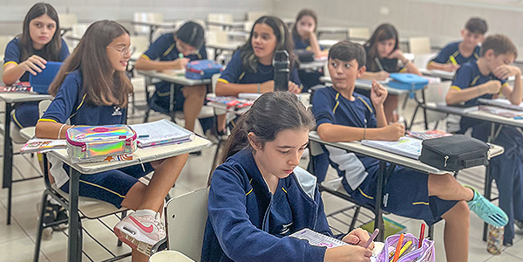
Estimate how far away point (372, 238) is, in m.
1.26
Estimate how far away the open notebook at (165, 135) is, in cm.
212.3
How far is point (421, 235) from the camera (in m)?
1.32
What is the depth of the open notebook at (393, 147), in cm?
218.4
